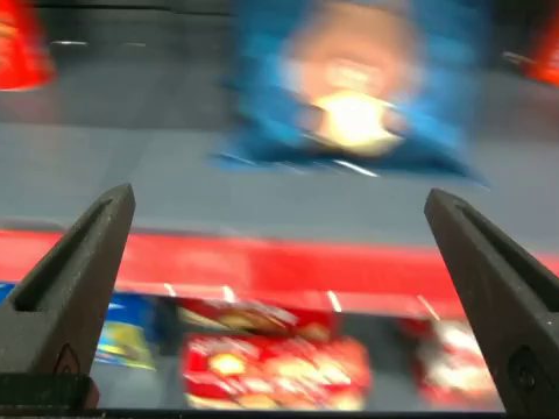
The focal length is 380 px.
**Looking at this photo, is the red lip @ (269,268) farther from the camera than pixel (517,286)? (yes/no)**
yes

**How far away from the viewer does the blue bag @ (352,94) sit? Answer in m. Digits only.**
0.281

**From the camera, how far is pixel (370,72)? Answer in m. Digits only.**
0.279

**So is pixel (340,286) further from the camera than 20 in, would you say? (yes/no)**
no

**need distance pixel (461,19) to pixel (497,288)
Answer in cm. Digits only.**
28.4

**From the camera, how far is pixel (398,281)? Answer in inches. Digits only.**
10.4

